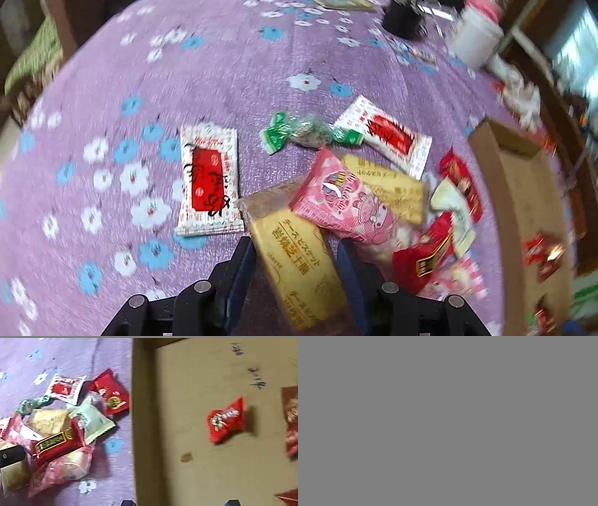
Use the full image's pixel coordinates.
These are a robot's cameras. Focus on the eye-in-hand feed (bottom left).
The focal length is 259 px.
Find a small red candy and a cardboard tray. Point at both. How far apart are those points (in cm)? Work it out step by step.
Small red candy: pixel (226, 420), depth ≈ 20.5 cm
Cardboard tray: pixel (140, 416), depth ≈ 22.3 cm
Difference in the image plane ≈ 7.2 cm
Depth difference = 22.3 - 20.5 = 1.8 cm
Distance = √(difference in the image plane² + depth difference²) = √(7.2² + 1.8²) = 7.4 cm
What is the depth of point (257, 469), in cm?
19.4
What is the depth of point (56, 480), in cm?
22.9
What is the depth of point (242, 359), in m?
0.253
